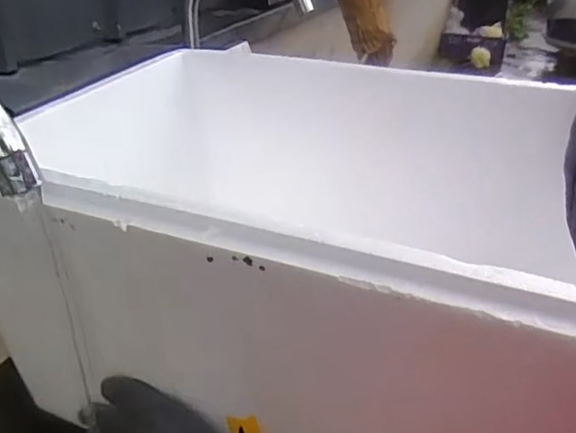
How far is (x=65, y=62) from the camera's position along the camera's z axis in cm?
76.9

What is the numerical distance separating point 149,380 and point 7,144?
175 mm

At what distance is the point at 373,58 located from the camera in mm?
1133

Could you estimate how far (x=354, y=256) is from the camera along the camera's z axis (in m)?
0.27

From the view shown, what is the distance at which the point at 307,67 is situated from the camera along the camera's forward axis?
524 millimetres

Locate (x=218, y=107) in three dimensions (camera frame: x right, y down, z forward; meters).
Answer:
(-0.058, -0.092, 0.522)

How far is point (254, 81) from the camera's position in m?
0.52

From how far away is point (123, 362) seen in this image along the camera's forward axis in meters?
0.40

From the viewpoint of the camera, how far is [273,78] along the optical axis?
0.52 metres

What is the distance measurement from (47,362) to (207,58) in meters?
0.30

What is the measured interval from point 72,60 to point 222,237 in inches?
22.56

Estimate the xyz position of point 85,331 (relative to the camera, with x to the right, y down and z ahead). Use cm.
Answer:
(-13.1, 7.7, 39.0)

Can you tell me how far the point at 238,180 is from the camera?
550mm

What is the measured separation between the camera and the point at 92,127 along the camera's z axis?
48.8 cm

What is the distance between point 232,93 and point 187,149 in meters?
0.06

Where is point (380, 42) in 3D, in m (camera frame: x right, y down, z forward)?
(0.180, -0.324, 1.126)
